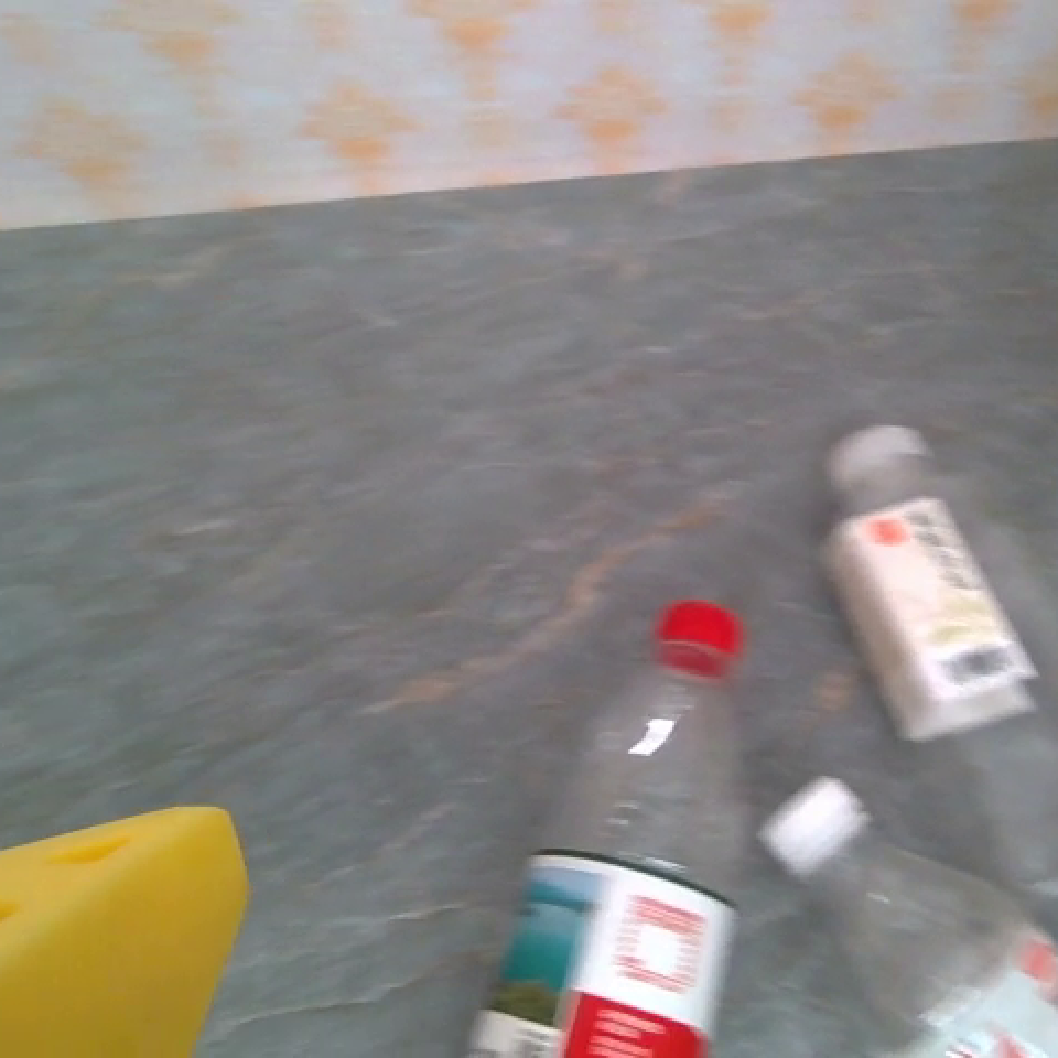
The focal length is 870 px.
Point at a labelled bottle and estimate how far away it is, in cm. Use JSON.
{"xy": [616, 957], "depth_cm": 24.4}
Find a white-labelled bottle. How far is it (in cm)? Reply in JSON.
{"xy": [984, 671], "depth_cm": 30.8}
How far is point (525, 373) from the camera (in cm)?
43.5
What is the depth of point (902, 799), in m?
0.333
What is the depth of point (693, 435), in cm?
42.1
